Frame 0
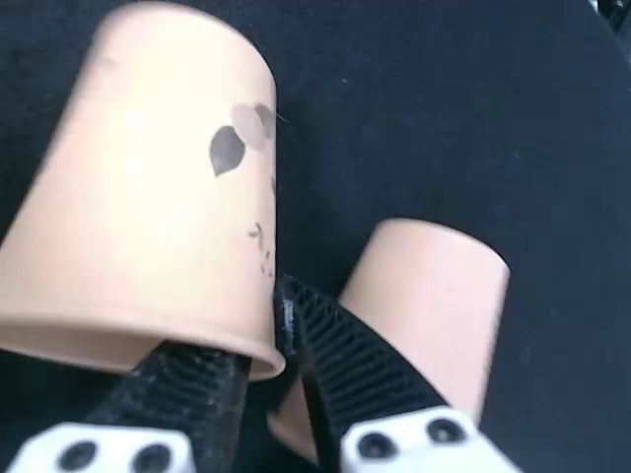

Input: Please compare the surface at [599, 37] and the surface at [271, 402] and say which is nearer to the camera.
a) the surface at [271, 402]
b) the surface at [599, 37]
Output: a)
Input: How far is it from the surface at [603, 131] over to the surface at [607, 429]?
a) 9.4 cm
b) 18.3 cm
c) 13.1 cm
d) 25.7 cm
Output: b)
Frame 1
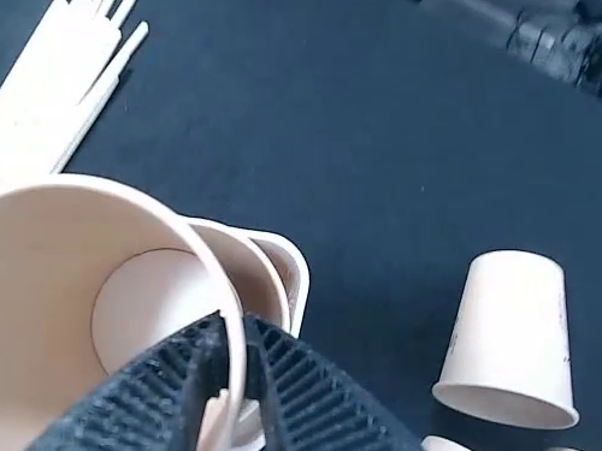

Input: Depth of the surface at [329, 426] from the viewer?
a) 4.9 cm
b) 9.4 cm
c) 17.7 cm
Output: b)
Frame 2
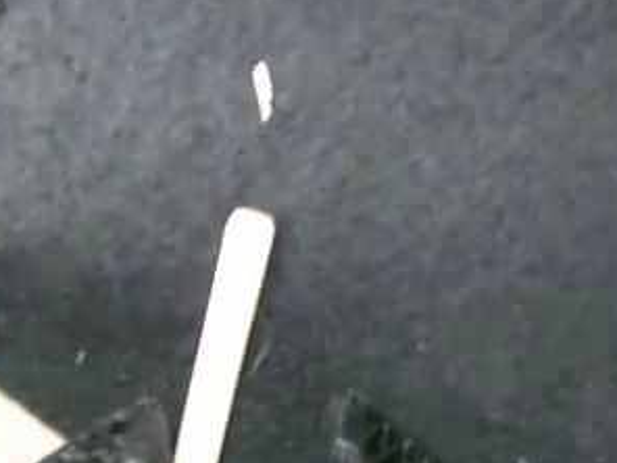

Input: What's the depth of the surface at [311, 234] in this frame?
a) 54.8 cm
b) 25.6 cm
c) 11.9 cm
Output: c)
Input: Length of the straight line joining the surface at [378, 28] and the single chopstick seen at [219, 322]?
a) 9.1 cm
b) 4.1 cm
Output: b)
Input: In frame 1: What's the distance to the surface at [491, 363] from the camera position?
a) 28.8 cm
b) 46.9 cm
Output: a)
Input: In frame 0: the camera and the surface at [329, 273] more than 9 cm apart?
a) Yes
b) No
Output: a)
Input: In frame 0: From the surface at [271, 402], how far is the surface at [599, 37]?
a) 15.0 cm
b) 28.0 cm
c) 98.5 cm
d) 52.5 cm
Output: b)
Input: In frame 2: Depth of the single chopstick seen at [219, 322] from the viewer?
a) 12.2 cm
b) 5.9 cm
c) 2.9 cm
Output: a)
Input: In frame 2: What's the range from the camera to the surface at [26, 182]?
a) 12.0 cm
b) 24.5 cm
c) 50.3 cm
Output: a)
